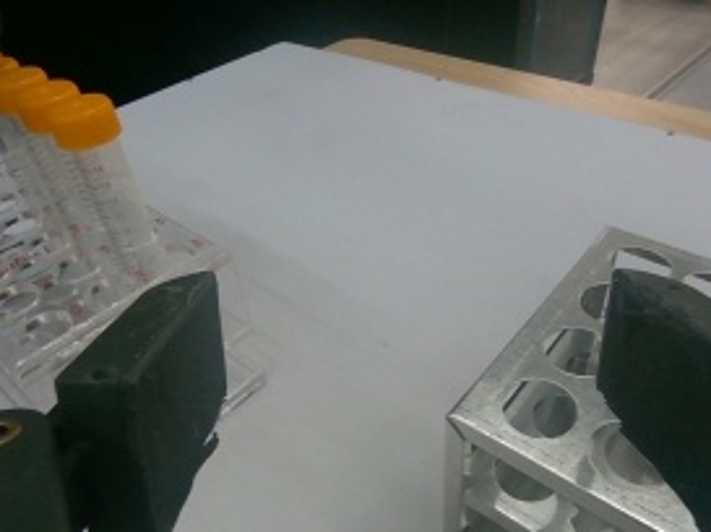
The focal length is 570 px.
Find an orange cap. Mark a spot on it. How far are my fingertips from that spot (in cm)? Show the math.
Where the fingertips would meet: pixel (416, 356), depth ~ 11.2 cm
Orange cap: pixel (82, 118), depth ~ 17.7 cm
Ahead = object depth - fingertip depth = 17.7 - 11.2 = 6.5 cm
Right of the fingertips ~ -10.0 cm
Down from the fingertips ~ -7.0 cm
Distance = sqrt(ahead**2 + right**2 + down**2) = sqrt(6.5**2 + (-10.0)**2 + (-7.0)**2) = 13.8 cm
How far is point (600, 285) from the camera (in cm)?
17.4
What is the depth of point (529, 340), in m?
0.16
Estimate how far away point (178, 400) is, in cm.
8.3
